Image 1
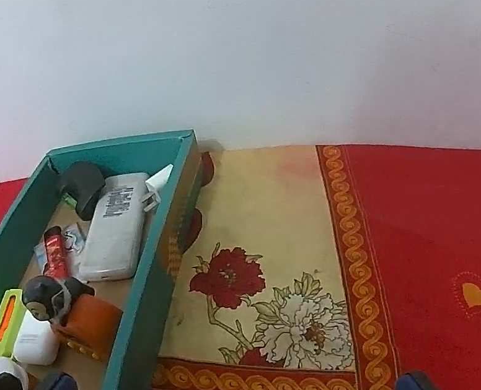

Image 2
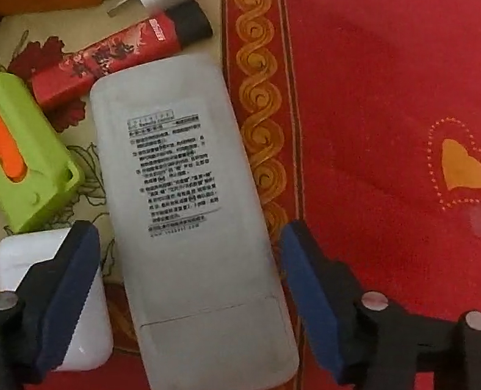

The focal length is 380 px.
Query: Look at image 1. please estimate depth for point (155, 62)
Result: About 357 millimetres
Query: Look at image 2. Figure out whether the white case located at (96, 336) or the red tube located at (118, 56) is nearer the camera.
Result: The white case
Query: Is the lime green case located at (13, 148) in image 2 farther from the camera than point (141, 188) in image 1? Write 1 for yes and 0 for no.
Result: 0
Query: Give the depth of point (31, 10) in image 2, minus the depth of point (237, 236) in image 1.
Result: -180 millimetres
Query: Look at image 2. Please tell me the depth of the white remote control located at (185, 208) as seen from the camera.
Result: About 127 millimetres
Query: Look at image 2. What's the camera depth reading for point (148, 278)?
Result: About 122 millimetres
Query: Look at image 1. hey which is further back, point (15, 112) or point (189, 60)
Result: Point (15, 112)
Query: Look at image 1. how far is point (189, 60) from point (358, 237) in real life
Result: About 225 millimetres
